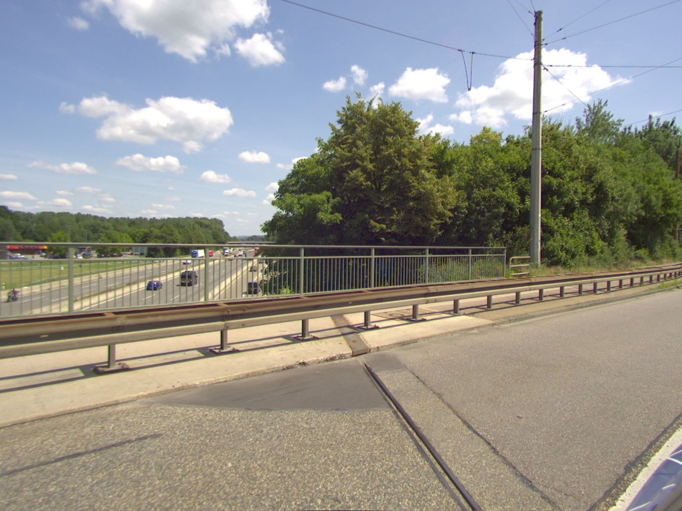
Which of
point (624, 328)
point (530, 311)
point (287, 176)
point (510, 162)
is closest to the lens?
point (624, 328)

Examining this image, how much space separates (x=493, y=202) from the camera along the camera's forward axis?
2100 centimetres

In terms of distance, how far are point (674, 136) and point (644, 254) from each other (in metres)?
35.4

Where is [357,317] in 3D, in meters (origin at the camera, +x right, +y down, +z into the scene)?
(0.32, 1.18, 8.34)

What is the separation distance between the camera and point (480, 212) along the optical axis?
23.6m

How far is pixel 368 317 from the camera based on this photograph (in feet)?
27.7

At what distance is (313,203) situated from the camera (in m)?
16.1

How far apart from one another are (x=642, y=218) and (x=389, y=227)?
2906 cm

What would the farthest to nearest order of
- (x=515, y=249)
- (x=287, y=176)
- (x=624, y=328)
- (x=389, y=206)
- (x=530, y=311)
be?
(x=515, y=249) → (x=287, y=176) → (x=389, y=206) → (x=530, y=311) → (x=624, y=328)

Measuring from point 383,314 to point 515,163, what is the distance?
59.9 ft

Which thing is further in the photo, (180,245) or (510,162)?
(510,162)

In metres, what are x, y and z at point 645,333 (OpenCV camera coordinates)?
(5.40, 1.33, 7.52)

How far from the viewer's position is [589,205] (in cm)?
2408

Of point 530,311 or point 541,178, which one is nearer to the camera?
point 530,311

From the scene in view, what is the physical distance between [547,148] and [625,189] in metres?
7.63

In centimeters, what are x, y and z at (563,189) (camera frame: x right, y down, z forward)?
(1177, -337, 2233)

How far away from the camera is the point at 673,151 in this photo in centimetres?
5166

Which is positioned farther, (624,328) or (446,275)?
(446,275)

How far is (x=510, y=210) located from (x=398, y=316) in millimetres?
14935

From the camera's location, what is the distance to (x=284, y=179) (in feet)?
62.4

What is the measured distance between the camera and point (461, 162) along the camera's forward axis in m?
19.7

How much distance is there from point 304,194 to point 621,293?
39.3 feet

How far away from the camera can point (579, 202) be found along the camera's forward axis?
77.0 ft
